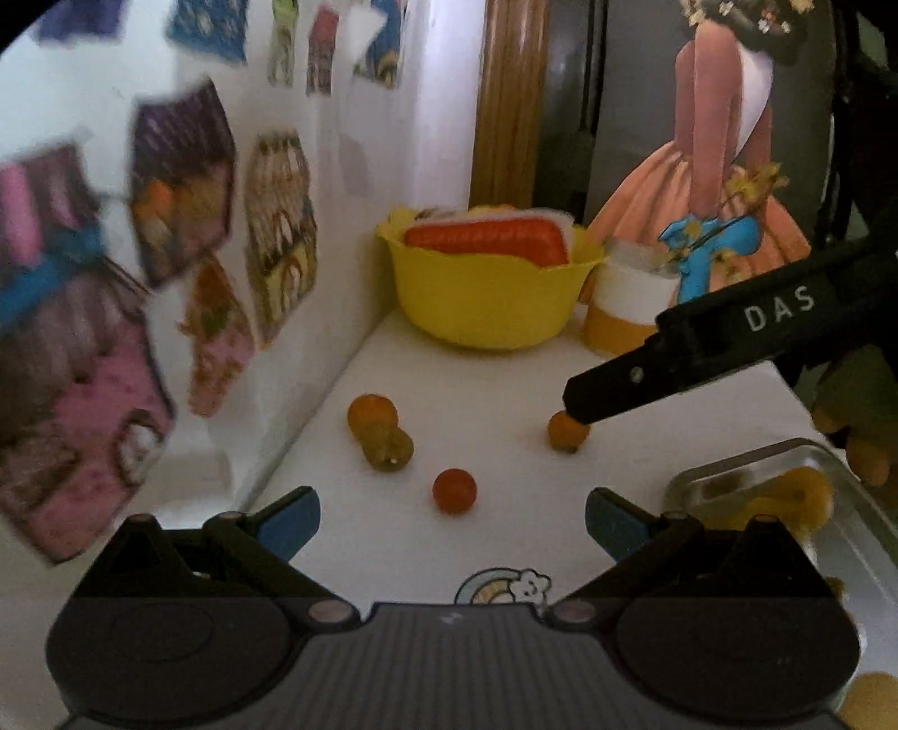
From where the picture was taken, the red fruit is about 21 cm away.
